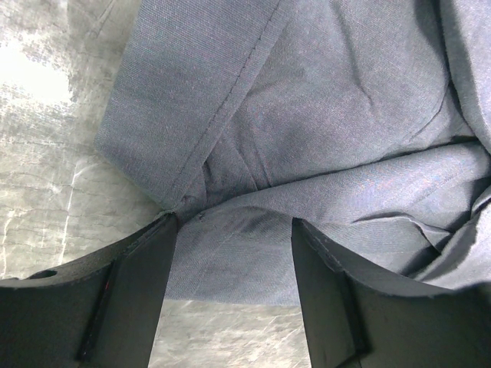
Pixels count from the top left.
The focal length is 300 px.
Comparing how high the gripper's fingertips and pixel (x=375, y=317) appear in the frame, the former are higher.
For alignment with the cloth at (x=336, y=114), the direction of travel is right.
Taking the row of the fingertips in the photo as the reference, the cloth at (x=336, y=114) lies above it.
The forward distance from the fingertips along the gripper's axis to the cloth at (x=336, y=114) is 29 mm.
